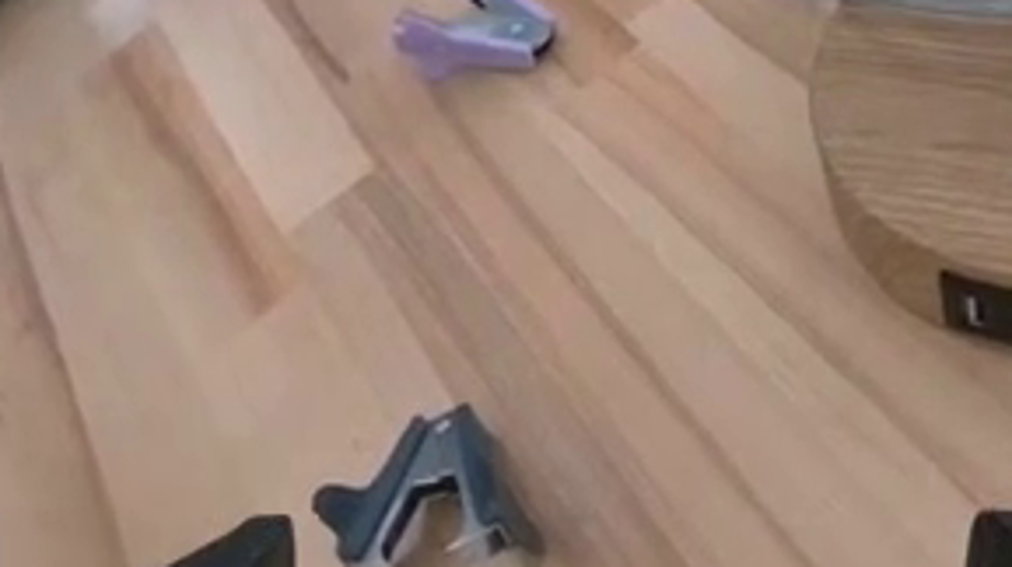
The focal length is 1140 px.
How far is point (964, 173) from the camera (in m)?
0.271
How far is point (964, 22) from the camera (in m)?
0.292
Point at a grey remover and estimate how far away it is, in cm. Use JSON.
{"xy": [421, 491], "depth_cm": 30.9}
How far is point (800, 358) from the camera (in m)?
0.300
